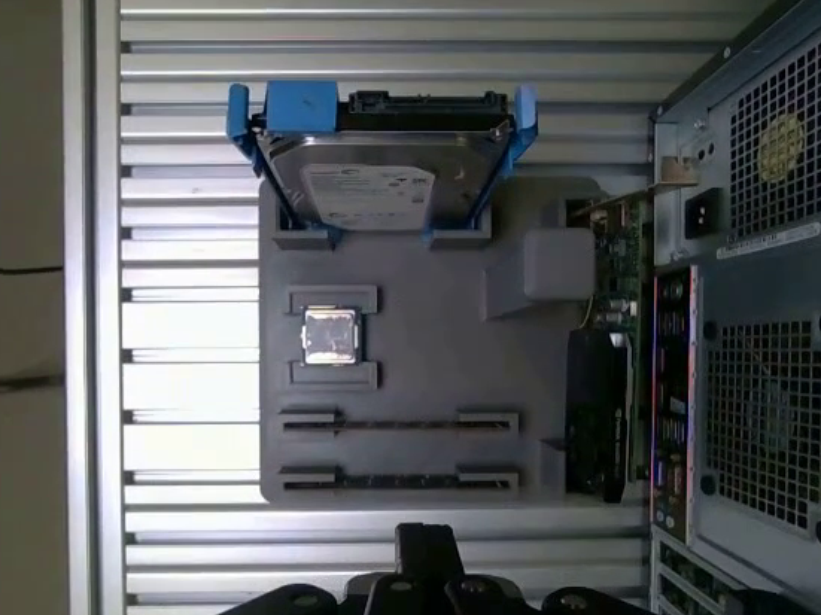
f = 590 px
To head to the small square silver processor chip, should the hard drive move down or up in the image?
Down.
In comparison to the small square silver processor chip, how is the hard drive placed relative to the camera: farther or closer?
Closer.
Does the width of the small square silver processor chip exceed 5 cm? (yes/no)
No.
